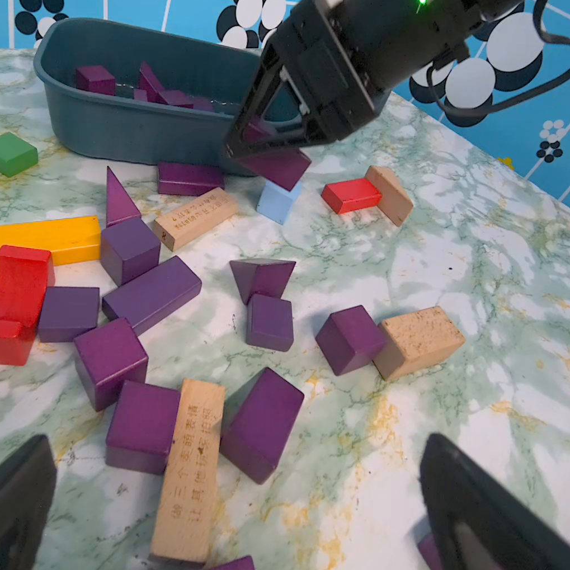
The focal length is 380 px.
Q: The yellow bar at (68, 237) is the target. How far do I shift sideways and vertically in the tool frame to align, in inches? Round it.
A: left 4 inches, down 1 inch
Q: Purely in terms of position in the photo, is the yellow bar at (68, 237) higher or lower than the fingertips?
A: higher
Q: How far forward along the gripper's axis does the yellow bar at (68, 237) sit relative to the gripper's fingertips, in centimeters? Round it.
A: 17 centimeters
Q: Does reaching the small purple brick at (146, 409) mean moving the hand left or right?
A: left
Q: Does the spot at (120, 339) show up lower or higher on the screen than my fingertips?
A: higher
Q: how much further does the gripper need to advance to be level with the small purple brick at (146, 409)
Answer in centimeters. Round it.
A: 7 centimeters
